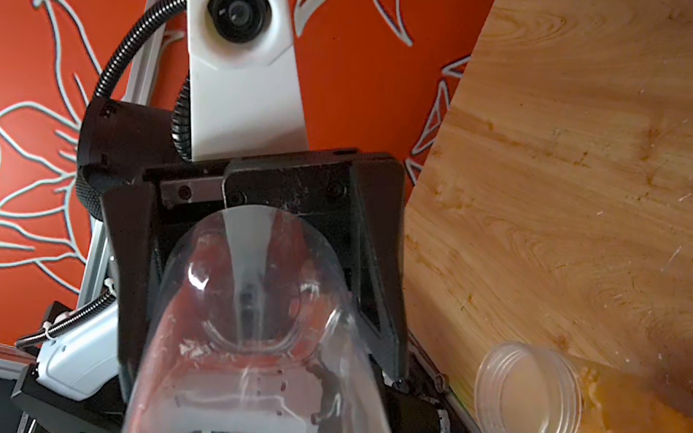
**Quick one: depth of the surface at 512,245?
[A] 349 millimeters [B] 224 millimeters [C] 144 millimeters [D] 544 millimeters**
[D] 544 millimeters

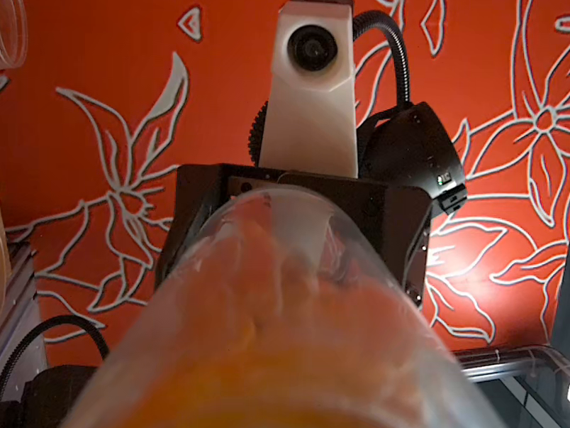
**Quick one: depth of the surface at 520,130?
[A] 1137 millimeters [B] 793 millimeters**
[B] 793 millimeters

